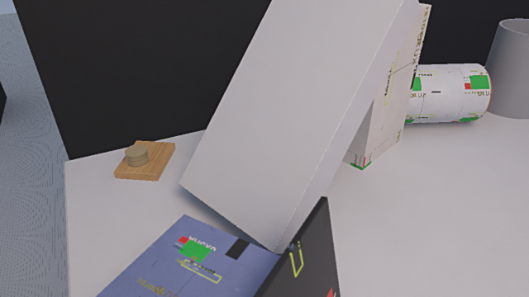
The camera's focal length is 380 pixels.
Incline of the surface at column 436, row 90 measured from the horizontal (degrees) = 58
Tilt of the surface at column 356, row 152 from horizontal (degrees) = 90
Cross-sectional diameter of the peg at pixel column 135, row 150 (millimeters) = 24
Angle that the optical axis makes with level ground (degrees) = 34
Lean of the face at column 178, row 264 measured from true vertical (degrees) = 90
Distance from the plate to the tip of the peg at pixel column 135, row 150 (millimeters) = 14
